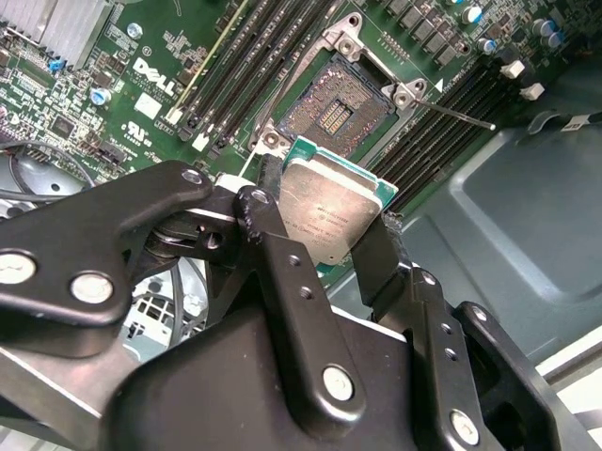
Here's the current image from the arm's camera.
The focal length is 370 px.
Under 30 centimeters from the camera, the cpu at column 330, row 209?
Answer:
Yes
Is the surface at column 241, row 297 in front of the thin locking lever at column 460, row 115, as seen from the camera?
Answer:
Yes
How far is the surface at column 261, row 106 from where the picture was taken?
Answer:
23.1 centimeters
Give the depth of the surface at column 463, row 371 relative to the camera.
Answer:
8.4 centimeters
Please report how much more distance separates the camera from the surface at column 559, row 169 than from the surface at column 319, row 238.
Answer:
4.8 centimeters
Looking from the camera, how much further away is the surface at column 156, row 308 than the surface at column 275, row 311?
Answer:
21.2 centimeters
